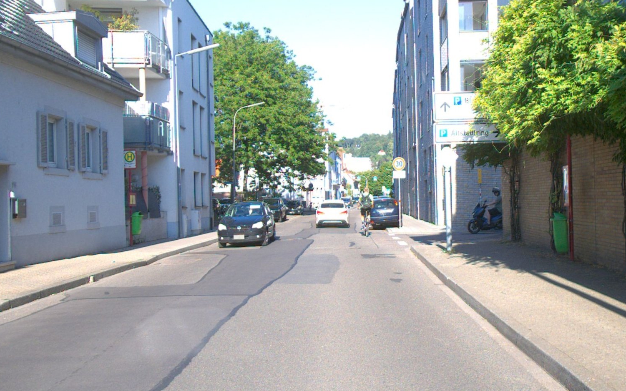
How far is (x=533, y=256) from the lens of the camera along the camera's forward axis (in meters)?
14.3

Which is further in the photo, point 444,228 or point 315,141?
point 315,141

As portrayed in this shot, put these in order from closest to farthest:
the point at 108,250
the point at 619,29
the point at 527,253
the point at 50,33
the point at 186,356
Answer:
1. the point at 186,356
2. the point at 619,29
3. the point at 527,253
4. the point at 50,33
5. the point at 108,250

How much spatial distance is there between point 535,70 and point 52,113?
1227 centimetres

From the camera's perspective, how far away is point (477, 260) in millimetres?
14453

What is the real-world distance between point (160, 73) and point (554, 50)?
1978cm

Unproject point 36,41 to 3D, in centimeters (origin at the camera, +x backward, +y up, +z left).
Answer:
(-1706, 362, 682)

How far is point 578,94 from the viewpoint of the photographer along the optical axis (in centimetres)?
838

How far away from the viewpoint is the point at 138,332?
28.1ft

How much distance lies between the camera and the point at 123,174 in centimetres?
2183

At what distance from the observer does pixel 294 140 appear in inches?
2215

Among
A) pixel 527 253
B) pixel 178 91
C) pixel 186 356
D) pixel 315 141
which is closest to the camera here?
pixel 186 356

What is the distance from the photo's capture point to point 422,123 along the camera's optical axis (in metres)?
40.0

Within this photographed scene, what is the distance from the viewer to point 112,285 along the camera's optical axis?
46.4ft

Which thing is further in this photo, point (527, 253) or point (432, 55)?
point (432, 55)

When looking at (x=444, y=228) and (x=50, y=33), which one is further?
(x=444, y=228)

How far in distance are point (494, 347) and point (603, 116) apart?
11.2 feet

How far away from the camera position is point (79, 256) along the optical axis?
18280mm

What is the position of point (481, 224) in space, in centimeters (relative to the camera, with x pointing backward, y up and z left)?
(-2622, -109, -665)

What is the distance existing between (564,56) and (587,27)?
46cm

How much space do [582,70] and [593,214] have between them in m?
4.73

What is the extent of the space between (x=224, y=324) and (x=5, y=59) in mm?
9083

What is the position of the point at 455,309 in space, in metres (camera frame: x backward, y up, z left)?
(-9.56, -1.56, -2.04)
